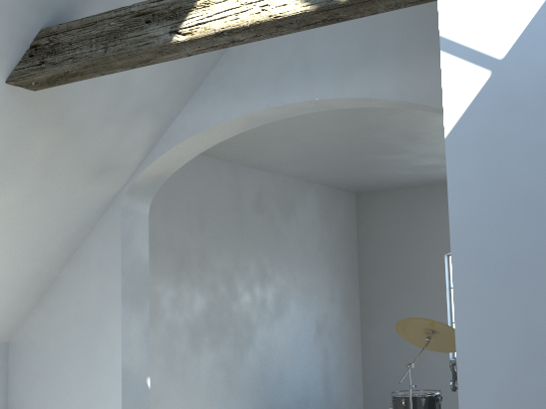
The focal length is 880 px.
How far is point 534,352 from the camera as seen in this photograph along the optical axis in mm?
2928

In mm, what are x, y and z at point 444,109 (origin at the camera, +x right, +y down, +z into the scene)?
(630, -347, 3205)

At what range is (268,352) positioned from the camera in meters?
8.79

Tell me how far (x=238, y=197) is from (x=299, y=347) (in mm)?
1808

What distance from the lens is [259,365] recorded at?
8638 millimetres

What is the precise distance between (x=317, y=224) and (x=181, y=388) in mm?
2891

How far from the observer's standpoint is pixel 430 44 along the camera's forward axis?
466 centimetres

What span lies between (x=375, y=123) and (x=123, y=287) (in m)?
2.54

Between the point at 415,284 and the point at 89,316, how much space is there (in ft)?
17.0

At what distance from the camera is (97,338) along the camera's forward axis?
5.75 metres

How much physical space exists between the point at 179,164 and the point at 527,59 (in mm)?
3159

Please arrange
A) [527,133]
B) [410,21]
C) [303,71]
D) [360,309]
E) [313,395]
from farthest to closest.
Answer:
[360,309] > [313,395] > [303,71] > [410,21] > [527,133]

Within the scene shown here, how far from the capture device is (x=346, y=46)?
4955 millimetres

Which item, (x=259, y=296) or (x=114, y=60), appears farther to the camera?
(x=259, y=296)

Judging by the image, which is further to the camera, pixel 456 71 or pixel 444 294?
pixel 444 294

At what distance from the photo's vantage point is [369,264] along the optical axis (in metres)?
10.5

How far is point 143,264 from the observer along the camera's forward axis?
5880 mm

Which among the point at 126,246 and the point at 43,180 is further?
the point at 126,246

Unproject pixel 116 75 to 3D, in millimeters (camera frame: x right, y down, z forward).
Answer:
(-865, -718, 5000)

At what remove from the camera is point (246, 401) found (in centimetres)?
840

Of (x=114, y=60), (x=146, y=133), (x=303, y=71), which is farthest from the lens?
(x=146, y=133)

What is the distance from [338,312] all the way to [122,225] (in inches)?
187

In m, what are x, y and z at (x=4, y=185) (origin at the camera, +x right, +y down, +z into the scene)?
(-1.50, -0.10, 5.09)
